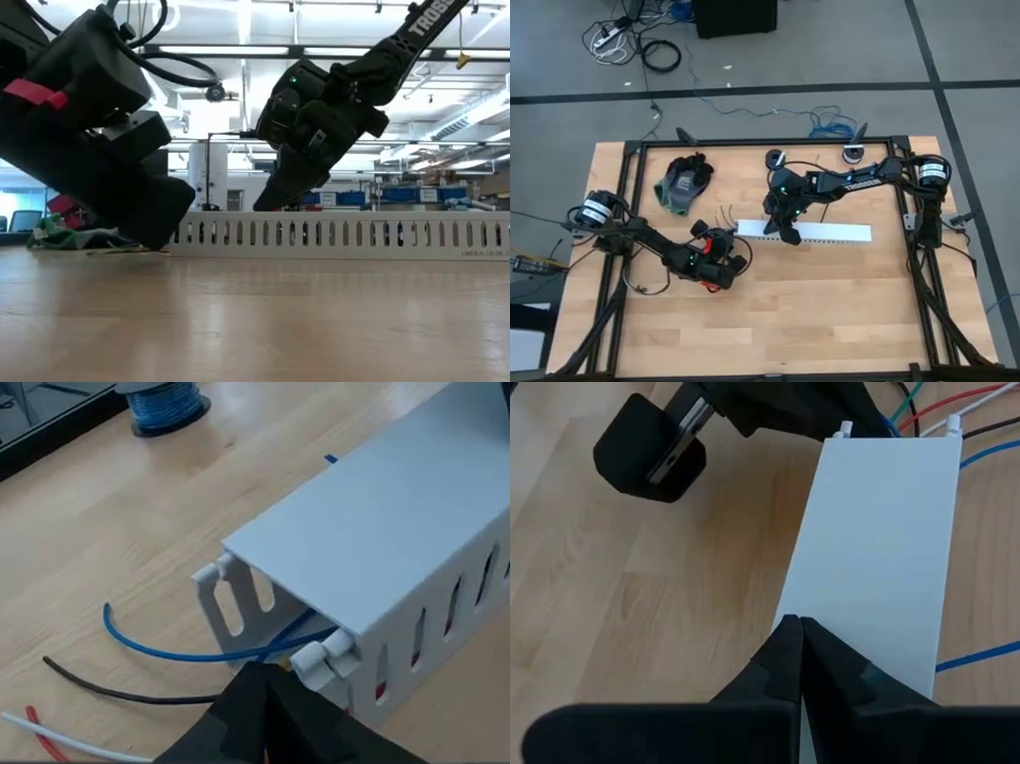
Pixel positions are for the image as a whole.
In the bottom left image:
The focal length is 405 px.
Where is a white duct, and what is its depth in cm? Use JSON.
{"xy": [411, 545], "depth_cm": 9.6}
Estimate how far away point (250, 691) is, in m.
0.087
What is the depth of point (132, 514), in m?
0.239
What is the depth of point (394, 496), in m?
0.107
